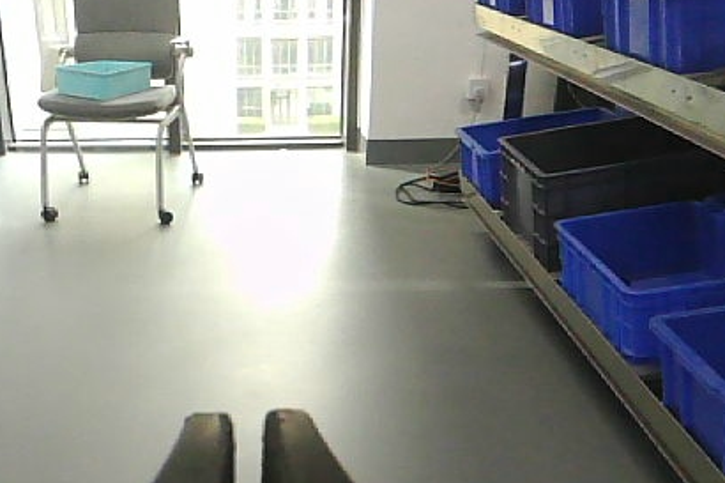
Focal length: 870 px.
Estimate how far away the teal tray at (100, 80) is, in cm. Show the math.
Actual size ≈ 34.8 cm
Opposite edges: (55, 80), (151, 80)
Size in the image = 151 - 55 = 96 px
Distance = focal length * actual size / size in the image = 870 * 34.8 / 96 = 315.4 cm
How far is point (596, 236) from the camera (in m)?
1.939
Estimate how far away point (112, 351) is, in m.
2.256
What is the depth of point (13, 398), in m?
2.036
